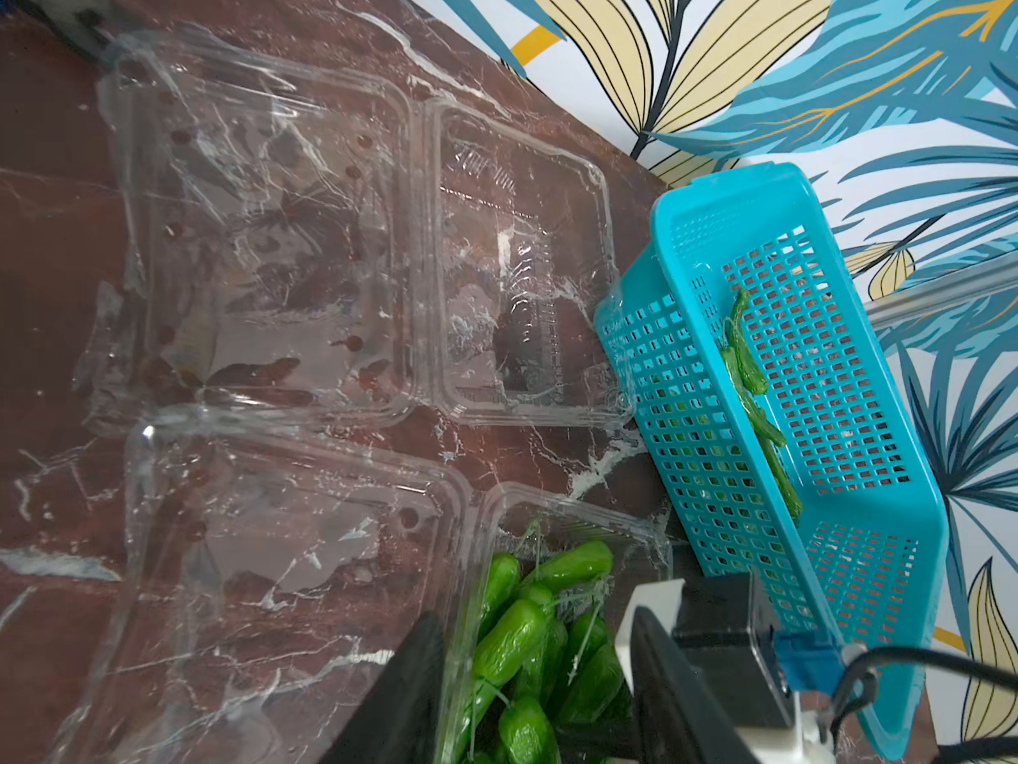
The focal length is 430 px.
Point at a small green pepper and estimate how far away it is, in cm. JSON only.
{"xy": [525, 729], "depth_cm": 19.4}
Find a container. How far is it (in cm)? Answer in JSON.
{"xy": [525, 267], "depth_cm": 32.1}
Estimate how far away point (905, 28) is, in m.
0.345
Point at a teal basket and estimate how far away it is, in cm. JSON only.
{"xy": [849, 571], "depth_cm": 38.1}
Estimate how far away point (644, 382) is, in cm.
31.6
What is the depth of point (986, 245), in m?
0.578
